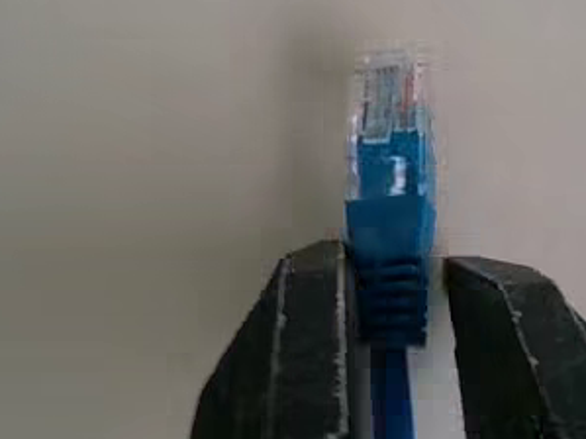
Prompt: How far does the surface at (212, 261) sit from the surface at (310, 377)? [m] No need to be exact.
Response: 0.03 m

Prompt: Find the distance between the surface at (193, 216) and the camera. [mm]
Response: 103 mm

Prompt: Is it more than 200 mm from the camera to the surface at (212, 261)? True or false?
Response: false

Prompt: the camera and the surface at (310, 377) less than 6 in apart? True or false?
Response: true

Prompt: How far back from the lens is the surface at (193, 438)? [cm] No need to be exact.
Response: 7 cm

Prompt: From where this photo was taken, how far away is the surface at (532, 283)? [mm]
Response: 93 mm

